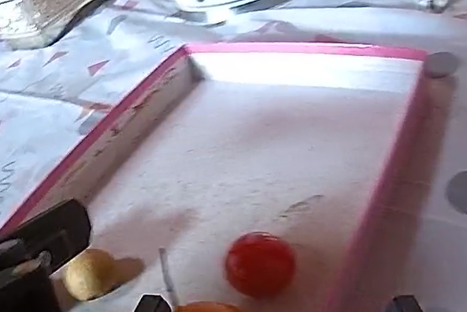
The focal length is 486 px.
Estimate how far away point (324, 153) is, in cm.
27.2
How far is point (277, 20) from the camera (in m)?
0.408
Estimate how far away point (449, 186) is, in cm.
23.5
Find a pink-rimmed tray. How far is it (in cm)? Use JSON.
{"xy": [390, 168], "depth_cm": 21.8}
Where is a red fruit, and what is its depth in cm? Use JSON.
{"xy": [260, 263], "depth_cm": 19.8}
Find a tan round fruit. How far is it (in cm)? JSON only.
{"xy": [88, 274], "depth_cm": 21.7}
